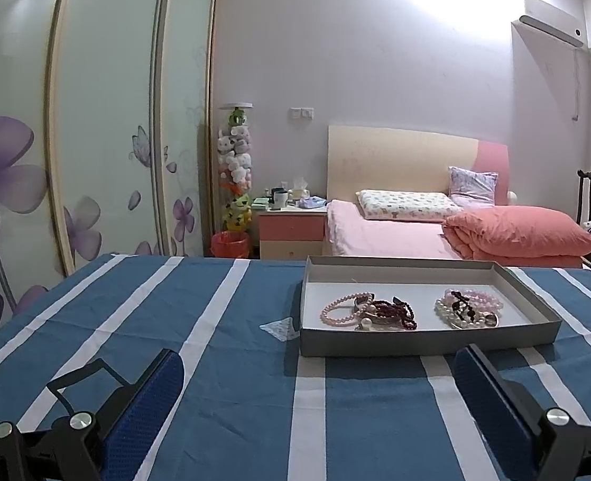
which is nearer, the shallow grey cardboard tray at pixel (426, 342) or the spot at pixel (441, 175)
the shallow grey cardboard tray at pixel (426, 342)
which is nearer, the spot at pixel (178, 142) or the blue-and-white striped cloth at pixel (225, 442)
the blue-and-white striped cloth at pixel (225, 442)
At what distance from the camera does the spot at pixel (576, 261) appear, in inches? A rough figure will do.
45in
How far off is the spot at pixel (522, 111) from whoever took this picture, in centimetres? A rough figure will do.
212cm
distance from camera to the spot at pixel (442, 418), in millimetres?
230mm
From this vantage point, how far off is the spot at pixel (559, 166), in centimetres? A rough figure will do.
222cm
